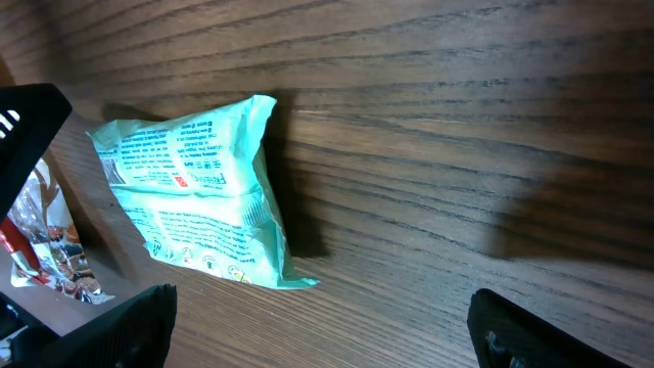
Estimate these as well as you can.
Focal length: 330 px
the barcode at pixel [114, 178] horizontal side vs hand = left
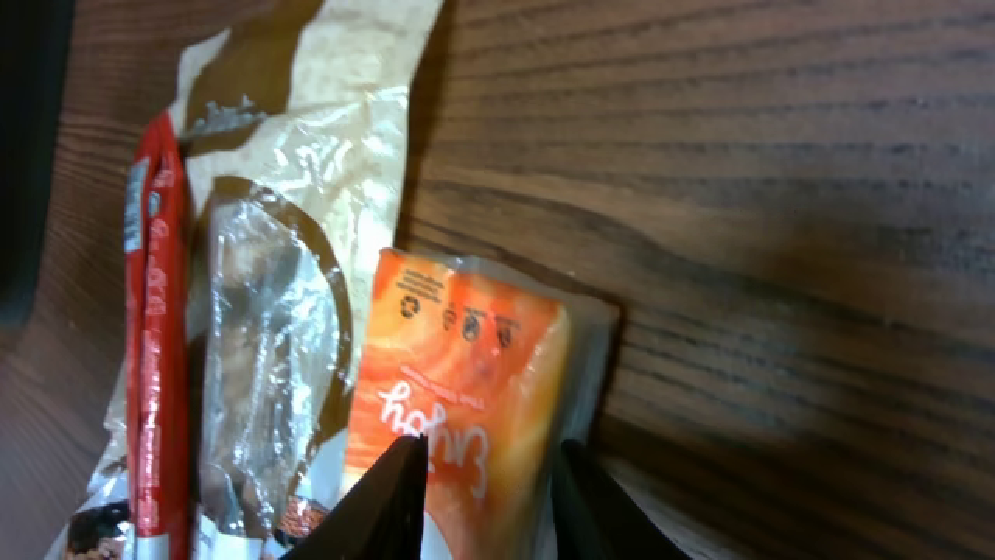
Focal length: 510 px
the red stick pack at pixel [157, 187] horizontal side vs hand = left
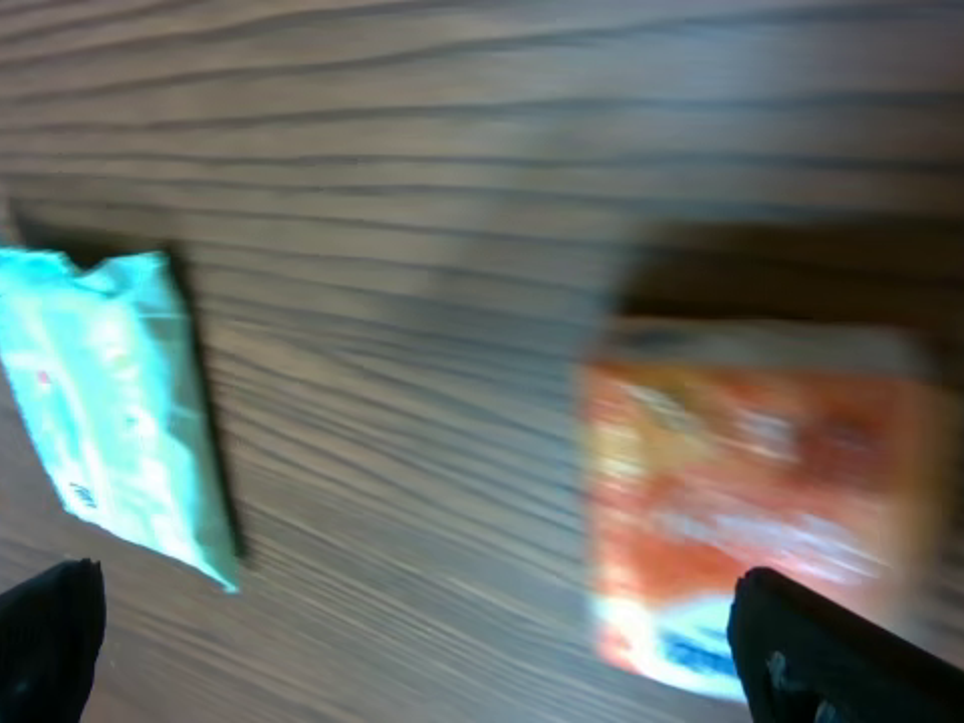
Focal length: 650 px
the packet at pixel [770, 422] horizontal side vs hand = right
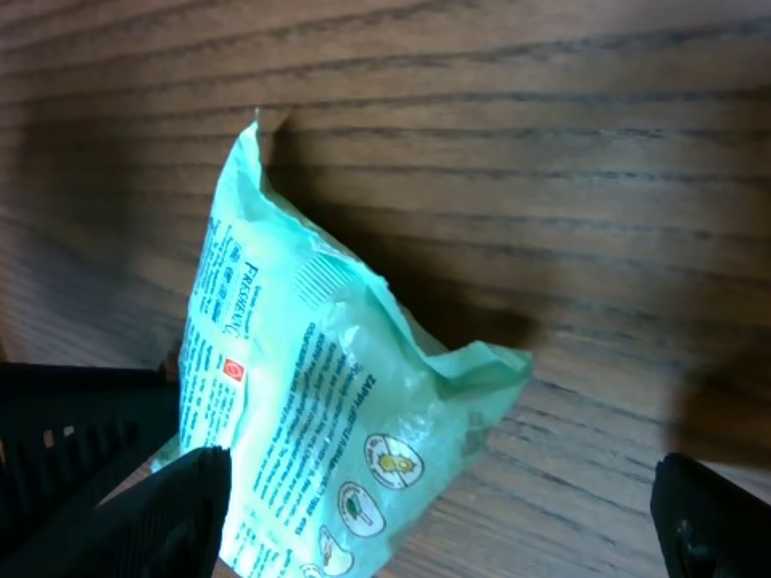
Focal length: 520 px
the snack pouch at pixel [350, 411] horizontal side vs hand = left
